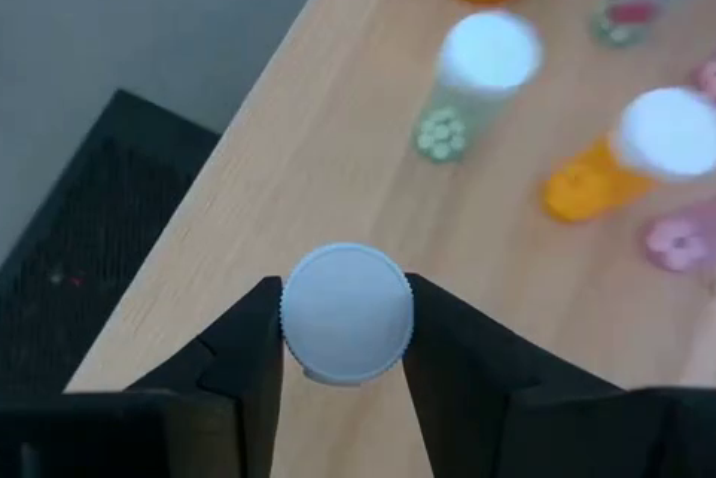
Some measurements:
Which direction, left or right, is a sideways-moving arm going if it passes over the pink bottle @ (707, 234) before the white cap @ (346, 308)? left
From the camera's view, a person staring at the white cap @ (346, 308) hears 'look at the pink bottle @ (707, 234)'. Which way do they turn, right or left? right
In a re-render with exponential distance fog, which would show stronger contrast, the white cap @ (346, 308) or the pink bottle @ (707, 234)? the white cap
